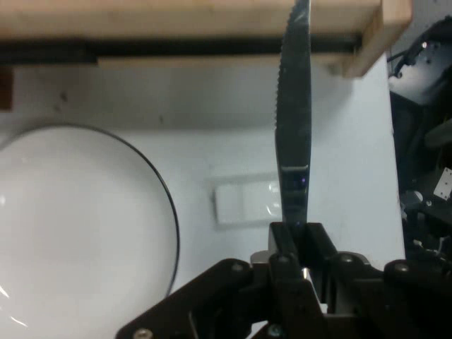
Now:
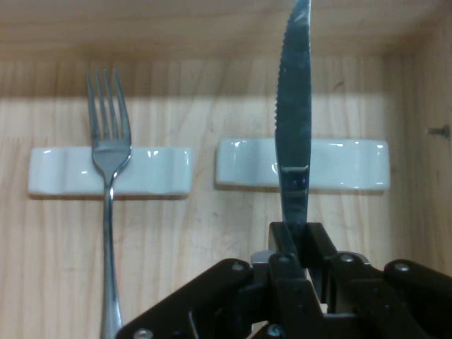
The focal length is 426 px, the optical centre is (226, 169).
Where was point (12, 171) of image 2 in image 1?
out of view
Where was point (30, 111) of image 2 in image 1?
out of view
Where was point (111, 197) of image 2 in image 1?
out of view
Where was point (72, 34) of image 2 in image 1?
out of view
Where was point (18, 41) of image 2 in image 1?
out of view
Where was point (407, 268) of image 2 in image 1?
on the gripper
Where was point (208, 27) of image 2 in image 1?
out of view
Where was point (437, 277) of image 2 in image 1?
on the gripper
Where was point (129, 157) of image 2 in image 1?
out of view
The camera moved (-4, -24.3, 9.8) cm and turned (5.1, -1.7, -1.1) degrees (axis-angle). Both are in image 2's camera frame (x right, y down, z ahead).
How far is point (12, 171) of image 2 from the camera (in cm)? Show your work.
In image 1: out of view, so can't triangulate
Depth by eye ≈ 29.2 cm
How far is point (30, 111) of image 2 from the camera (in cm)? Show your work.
In image 1: out of view, so can't triangulate
Depth by eye ≈ 30.0 cm
